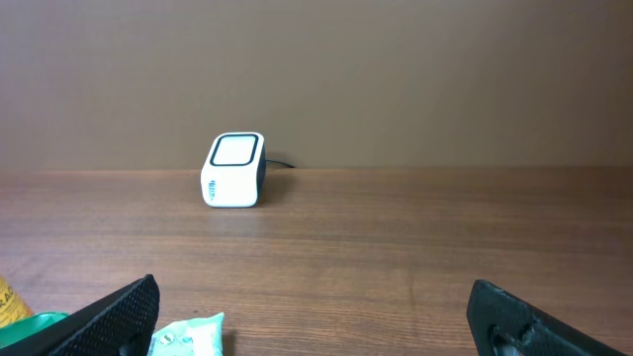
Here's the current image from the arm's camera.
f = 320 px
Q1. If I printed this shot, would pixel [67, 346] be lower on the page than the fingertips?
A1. yes

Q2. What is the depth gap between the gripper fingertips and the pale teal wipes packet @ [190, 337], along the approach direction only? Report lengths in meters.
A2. 0.116 metres

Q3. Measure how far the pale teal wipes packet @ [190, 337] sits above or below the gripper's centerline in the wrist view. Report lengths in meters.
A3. 0.164 metres down

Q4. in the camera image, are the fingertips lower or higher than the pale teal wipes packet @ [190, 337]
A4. higher

